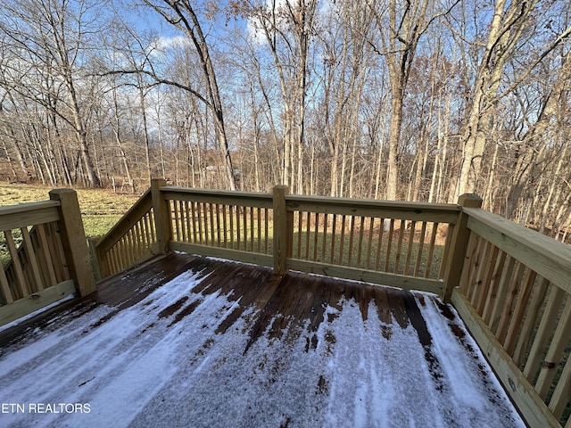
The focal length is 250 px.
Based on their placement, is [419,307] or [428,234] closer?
[419,307]

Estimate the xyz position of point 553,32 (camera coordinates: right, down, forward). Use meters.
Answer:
(6.64, -4.49, 6.14)

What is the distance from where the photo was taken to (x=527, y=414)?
123 centimetres

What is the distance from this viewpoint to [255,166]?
14.7 metres

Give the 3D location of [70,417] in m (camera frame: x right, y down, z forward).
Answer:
(-1.08, 1.02, 1.24)

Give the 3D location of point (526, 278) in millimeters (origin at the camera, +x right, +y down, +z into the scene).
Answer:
(1335, 358, 1373)

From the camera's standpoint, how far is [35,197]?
432 inches

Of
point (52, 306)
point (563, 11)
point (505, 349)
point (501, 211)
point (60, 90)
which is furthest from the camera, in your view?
point (60, 90)

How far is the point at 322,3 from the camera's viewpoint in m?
8.32

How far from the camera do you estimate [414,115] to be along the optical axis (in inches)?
497

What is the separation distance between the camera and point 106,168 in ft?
65.0

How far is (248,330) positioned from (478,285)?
71.5 inches

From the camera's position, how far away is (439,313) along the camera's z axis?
7.02 ft

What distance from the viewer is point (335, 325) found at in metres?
1.96

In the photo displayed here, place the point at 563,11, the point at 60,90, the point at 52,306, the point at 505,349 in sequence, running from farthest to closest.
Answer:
the point at 60,90, the point at 563,11, the point at 52,306, the point at 505,349

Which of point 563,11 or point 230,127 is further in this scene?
point 230,127

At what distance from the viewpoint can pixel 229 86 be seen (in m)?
13.0

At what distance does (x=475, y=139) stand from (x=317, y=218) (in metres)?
6.76

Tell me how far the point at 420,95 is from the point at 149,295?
1370 centimetres

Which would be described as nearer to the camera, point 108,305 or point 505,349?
point 505,349

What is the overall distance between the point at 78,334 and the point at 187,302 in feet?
2.52

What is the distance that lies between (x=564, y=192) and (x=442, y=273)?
32.4 ft

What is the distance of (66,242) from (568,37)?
29.2ft
